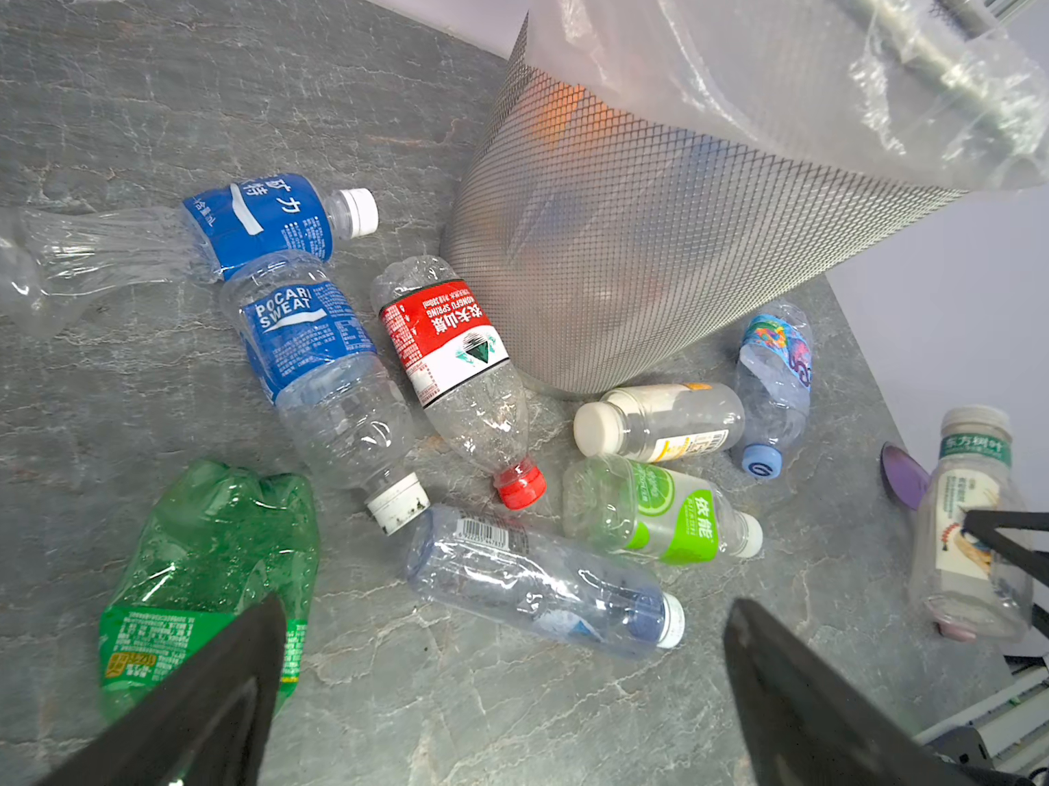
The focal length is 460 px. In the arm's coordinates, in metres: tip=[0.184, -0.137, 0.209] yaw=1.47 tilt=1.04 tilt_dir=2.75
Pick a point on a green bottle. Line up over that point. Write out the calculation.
Green bottle: at (230, 536)
Spot straight below the gripper: (324, 640)
Gap right in the picture ≈ -0.055 m
Gap up in the picture ≈ 0.041 m
Picture right, in the arm's axes = (cos(yaw), sin(yaw)) = (cos(1.47), sin(1.47)) = (0.101, 0.995)
Picture up, in the arm's axes = (-sin(yaw), cos(yaw)) = (-0.995, 0.101)
Move = gap right × picture right + gap up × picture up = -0.055 × (0.101, 0.995) + 0.041 × (-0.995, 0.101) = (-0.046, -0.051) m
Goal = tip + move = (0.184, -0.137) + (-0.046, -0.051) = (0.138, -0.188) m
Distance to move = √((-0.046)² + (-0.051)²) = 0.069 m
Lined up to begin with (within 0.02 m)? 0.069 ≥ 0.02, so no
